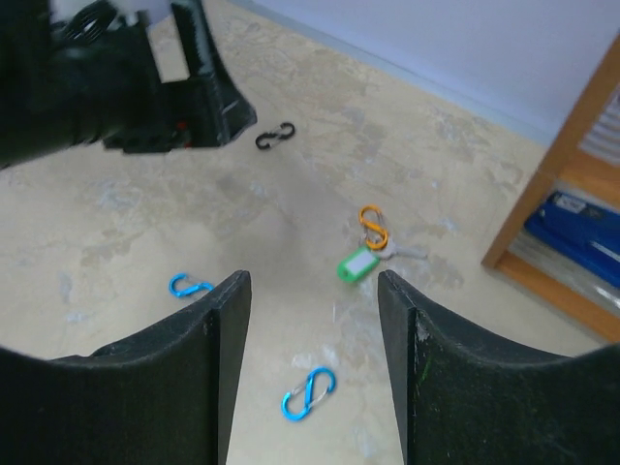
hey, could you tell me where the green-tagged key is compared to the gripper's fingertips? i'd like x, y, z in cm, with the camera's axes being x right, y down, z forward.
[4.3, 0.7, 21.2]
